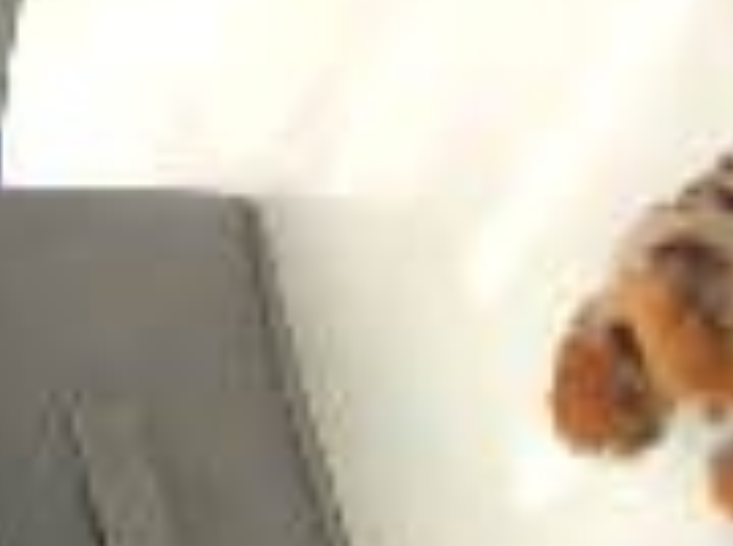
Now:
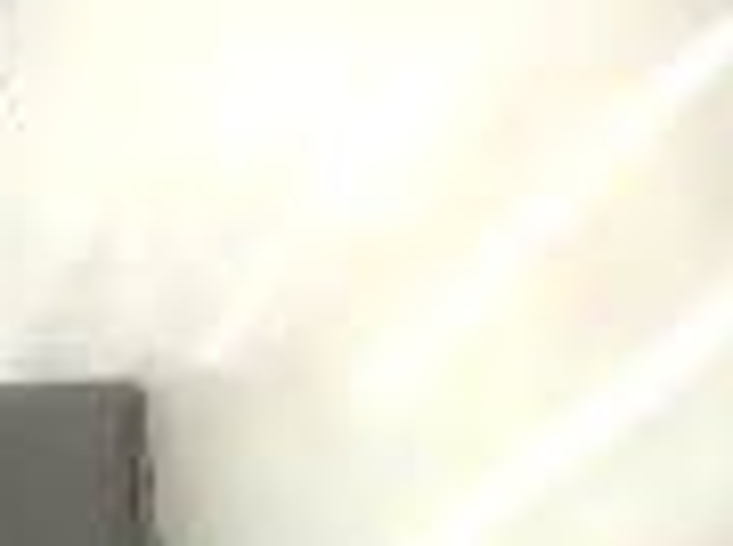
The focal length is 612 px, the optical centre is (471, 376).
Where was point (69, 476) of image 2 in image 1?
[196, 268]
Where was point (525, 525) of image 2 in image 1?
[671, 114]
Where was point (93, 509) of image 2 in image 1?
[223, 302]
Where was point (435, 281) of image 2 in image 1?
out of view
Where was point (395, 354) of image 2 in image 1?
[511, 26]
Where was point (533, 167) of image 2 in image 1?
out of view
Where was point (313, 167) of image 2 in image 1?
out of view
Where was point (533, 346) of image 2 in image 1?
out of view
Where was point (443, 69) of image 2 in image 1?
out of view
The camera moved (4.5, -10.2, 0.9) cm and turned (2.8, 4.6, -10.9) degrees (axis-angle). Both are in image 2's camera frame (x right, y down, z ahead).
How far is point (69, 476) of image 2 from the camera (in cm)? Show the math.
Same point in image 1: (196, 268)
Lens distortion: too large to triangulate
Depth ~ 23.5 cm
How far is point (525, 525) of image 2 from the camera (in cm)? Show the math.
Same point in image 1: (671, 114)
Lens distortion: too large to triangulate
Depth ~ 17.2 cm
